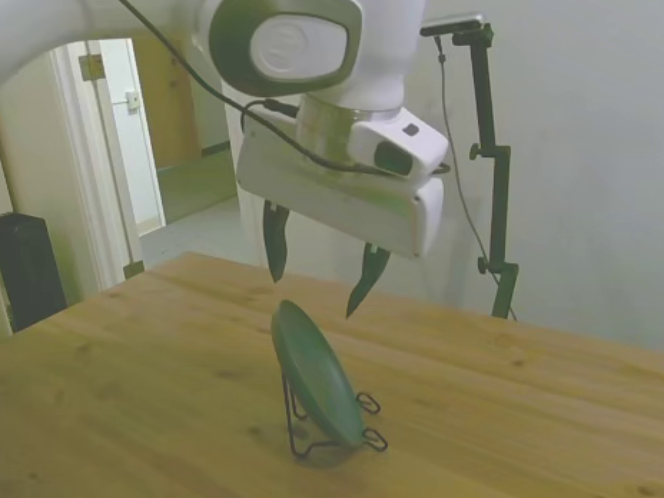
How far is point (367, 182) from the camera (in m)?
0.489
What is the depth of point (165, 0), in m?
0.469
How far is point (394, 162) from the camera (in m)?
0.450
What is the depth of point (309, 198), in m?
0.525
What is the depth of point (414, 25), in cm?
42.6
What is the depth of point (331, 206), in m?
0.515
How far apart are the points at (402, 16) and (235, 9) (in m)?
0.128
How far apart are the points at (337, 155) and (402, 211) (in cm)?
7.5
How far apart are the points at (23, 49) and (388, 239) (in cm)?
32.6
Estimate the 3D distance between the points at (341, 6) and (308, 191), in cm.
18.6
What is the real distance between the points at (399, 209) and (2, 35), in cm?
32.7
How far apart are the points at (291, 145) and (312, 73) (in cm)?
12.3
